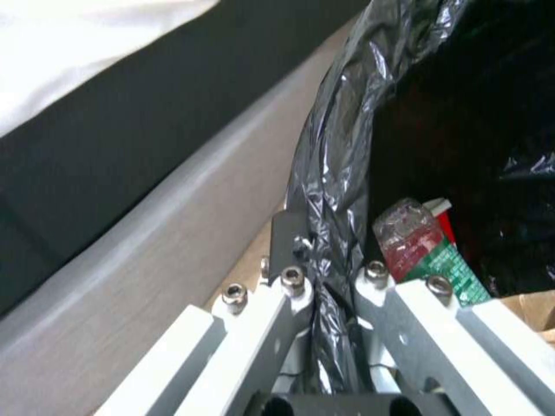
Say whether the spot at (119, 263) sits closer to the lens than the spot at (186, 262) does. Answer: Yep
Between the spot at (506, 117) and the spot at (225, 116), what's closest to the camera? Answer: The spot at (506, 117)
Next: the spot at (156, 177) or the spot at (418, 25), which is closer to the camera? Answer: The spot at (418, 25)
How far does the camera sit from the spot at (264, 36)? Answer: ~43.0 cm
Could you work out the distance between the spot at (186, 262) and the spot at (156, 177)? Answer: ~11.7 cm
